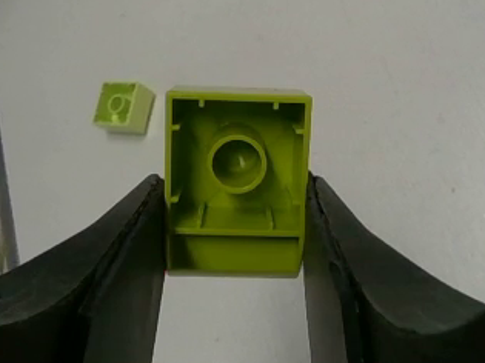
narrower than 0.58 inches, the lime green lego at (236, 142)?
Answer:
No
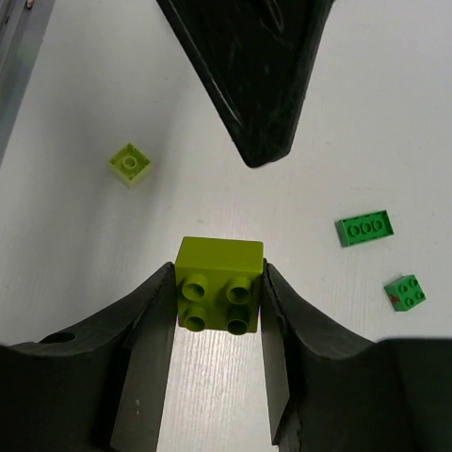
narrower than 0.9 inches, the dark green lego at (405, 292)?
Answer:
No
